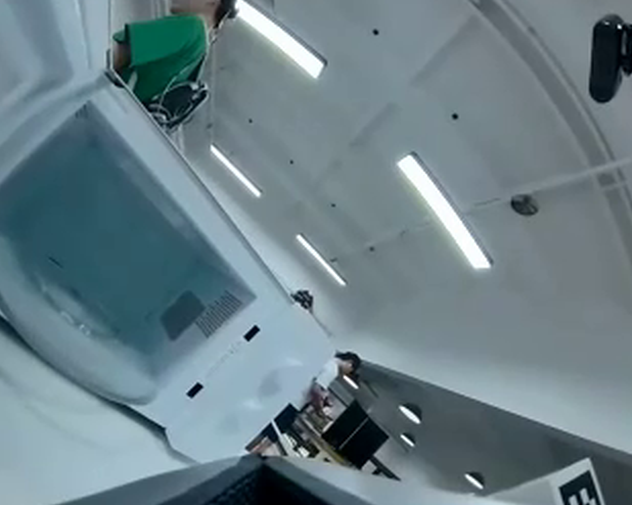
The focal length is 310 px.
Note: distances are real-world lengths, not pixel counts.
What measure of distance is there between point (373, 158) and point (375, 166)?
0.110 m

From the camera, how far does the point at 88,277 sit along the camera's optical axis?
434mm

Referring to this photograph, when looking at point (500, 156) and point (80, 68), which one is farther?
point (500, 156)

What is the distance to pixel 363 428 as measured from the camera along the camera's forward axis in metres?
2.511

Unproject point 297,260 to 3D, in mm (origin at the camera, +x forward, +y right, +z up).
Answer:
(5878, -344, -152)

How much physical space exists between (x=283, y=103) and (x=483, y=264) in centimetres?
315.7

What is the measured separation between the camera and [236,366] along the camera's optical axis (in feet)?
1.157

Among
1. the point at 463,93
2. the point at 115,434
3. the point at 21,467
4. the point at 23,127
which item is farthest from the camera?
the point at 463,93

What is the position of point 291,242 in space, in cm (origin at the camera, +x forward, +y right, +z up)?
(597.3, -46.6, 20.2)

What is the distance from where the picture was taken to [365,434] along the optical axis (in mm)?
2507

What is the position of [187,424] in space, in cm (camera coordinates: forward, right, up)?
(30.9, -15.0, -20.4)

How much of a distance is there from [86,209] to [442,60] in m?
2.965

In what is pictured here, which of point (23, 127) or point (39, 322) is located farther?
point (39, 322)

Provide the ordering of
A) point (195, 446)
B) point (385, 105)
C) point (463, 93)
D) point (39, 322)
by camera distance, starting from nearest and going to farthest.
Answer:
point (39, 322) → point (195, 446) → point (463, 93) → point (385, 105)

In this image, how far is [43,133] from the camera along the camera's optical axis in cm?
20.1

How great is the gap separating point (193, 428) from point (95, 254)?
338 millimetres

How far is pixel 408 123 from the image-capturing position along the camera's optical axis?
3.138 meters

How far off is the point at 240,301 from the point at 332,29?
3.416 m

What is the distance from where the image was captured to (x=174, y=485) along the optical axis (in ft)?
0.216

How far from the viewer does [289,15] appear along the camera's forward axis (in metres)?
2.981

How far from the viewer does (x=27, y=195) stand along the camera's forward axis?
34.5cm

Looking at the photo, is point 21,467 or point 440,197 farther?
point 440,197

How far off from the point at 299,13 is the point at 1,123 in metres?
3.675
